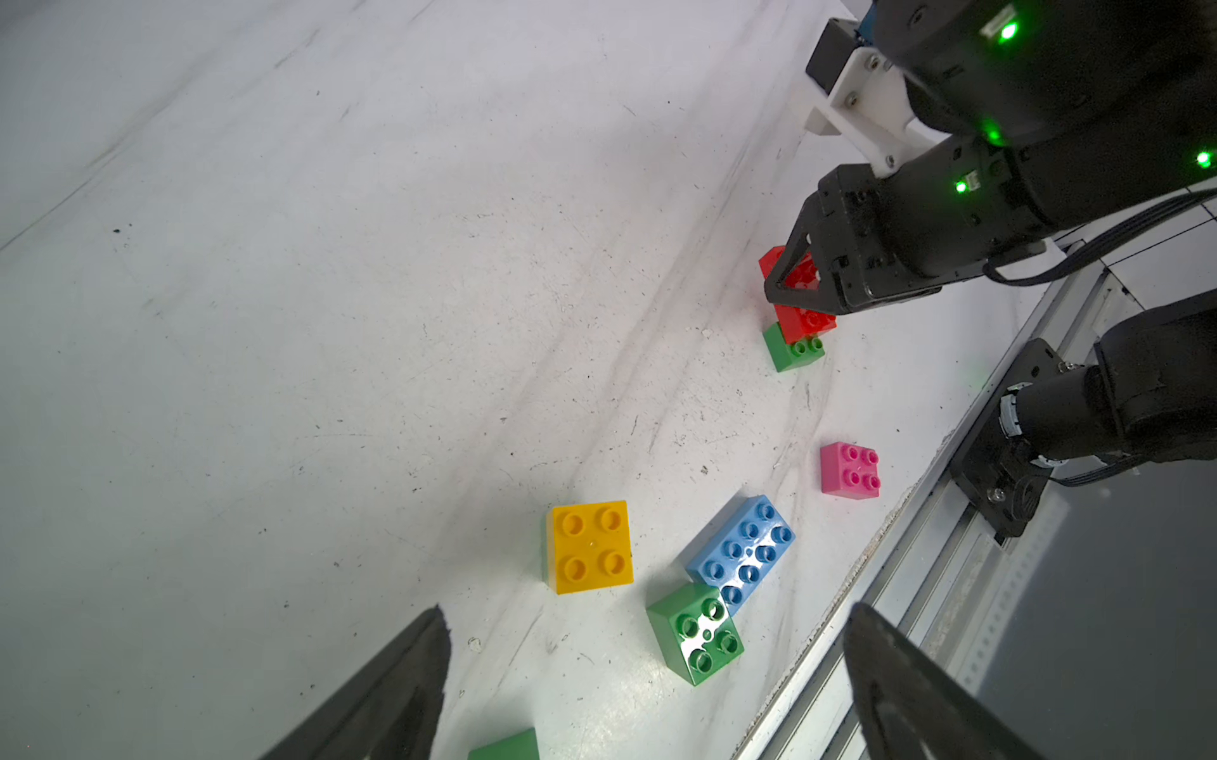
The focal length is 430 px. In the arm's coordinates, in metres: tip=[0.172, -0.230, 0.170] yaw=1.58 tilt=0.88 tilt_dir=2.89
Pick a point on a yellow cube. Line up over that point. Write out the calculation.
Yellow cube: at (589, 555)
Spot straight below the gripper: (567, 596)
Error right in the image ≈ 0.008 m
Error up in the image ≈ 0.014 m
Image right, in the arm's axes = (cos(yaw), sin(yaw)) = (cos(1.58), sin(1.58)) = (-0.009, 1.000)
Image up, in the arm's axes = (-sin(yaw), cos(yaw)) = (-1.000, -0.009)
Move = error right × image right + error up × image up = 0.008 × (-0.009, 1.000) + 0.014 × (-1.000, -0.009) = (-0.014, 0.008) m
Goal = tip + move = (0.172, -0.230) + (-0.014, 0.008) = (0.158, -0.222) m
Length of the move = √((-0.014)² + 0.008²) = 0.016 m
Lined up before the move (within 0.02 m)? 0.016 < 0.02, so yes
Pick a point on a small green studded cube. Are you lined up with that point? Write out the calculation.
Small green studded cube: at (691, 621)
Spot straight below the gripper: (567, 596)
Error right in the image ≈ 0.068 m
Error up in the image ≈ -0.015 m
Image right, in the arm's axes = (cos(yaw), sin(yaw)) = (cos(1.58), sin(1.58)) = (-0.009, 1.000)
Image up, in the arm's axes = (-sin(yaw), cos(yaw)) = (-1.000, -0.009)
Move = error right × image right + error up × image up = 0.068 × (-0.009, 1.000) + (-0.015) × (-1.000, -0.009) = (0.014, 0.068) m
Goal = tip + move = (0.172, -0.230) + (0.014, 0.068) = (0.186, -0.162) m
Length of the move = √(0.014² + 0.068²) = 0.069 m
Lined up (within 0.02 m)? 0.069 ≥ 0.02, so no
